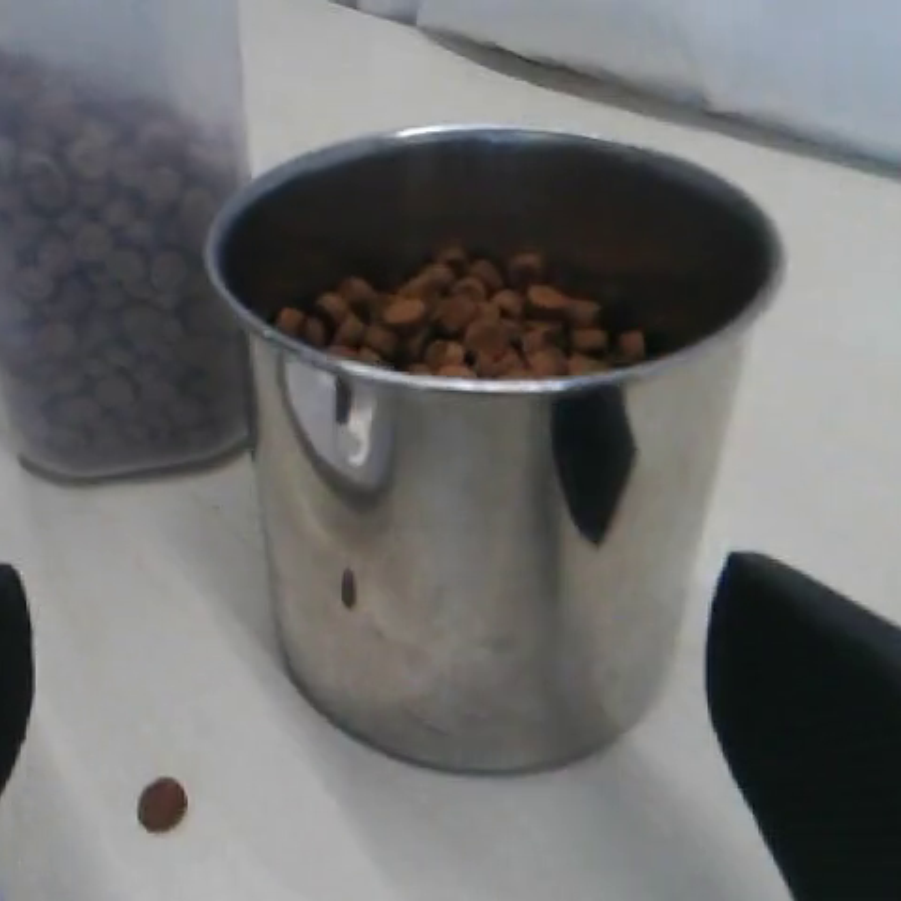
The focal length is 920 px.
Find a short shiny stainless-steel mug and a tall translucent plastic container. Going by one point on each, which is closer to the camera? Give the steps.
Short shiny stainless-steel mug: at (492, 545), depth ≈ 12.4 cm
Tall translucent plastic container: at (62, 244), depth ≈ 18.0 cm
Depths: 12.4 < 18.0
Closer to the camera: short shiny stainless-steel mug
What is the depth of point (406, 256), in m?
0.184
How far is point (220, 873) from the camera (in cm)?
14.3
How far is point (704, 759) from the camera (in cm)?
15.5
